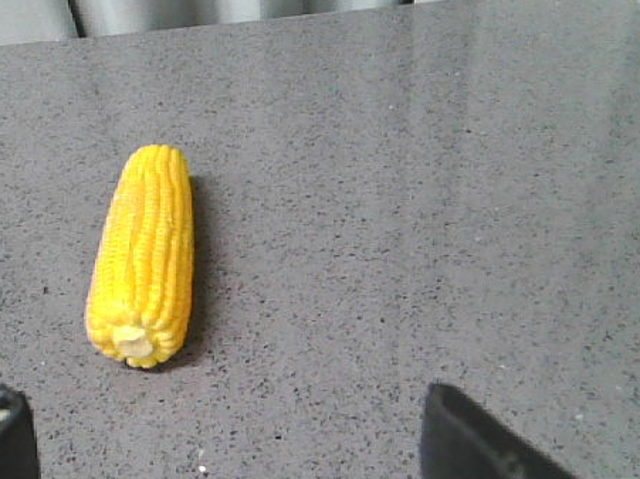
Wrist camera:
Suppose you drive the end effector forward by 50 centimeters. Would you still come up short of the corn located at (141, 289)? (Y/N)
N
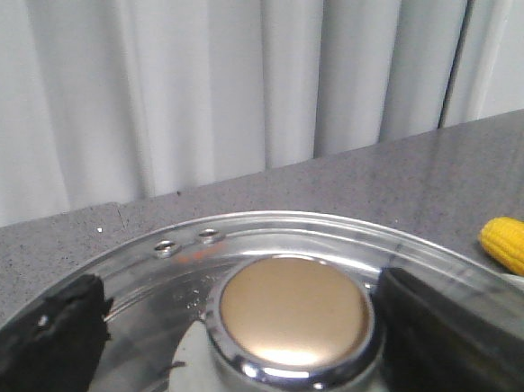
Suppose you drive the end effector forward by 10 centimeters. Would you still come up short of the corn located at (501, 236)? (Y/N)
Y
